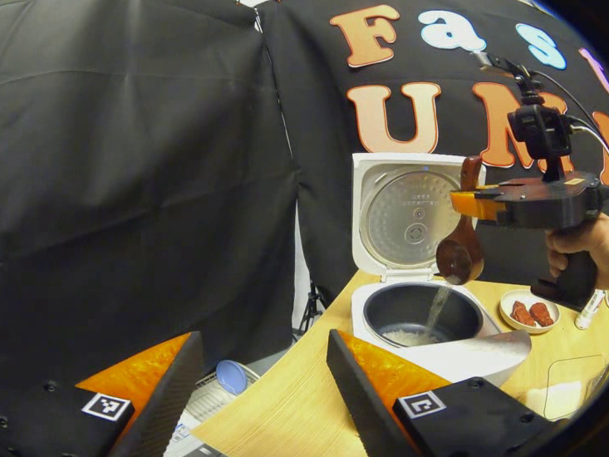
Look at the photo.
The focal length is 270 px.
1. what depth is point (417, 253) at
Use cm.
About 49.2 cm
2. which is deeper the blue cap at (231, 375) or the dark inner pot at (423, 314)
The blue cap
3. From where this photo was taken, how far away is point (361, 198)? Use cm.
About 43.7 cm
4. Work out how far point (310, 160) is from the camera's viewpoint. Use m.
About 1.073 m
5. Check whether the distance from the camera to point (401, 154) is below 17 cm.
Nope
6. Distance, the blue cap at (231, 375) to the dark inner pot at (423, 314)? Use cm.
About 94.0 cm
